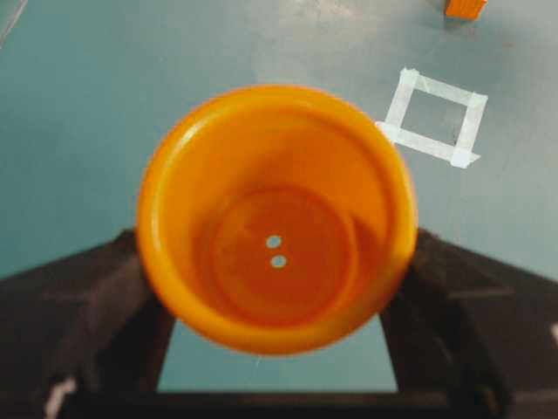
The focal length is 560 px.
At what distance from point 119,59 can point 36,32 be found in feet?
0.221

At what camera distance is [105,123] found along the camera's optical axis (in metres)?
0.396

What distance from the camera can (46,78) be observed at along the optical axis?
0.404 metres

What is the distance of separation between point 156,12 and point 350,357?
0.287 meters

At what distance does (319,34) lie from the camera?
1.370 ft

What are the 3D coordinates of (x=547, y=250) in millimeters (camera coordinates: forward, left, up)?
(383, -193, -31)

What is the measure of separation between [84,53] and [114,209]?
12.2cm

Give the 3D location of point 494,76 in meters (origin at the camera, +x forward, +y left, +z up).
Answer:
(0.412, -0.168, 0.097)

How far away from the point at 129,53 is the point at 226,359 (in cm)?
23.1

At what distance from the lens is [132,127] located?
0.396 metres

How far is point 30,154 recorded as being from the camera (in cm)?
39.0

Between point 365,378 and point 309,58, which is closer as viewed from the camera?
point 365,378

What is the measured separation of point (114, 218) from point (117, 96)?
9.1cm

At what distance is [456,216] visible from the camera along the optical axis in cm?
38.6

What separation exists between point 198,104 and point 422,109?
6.42 inches

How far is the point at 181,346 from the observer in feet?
1.183

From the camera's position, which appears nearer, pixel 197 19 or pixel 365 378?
pixel 365 378

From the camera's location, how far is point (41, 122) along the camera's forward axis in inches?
15.57

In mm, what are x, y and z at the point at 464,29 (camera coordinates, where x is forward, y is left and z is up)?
(421, -149, 135)

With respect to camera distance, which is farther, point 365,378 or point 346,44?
point 346,44

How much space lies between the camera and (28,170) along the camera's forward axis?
38.7 cm
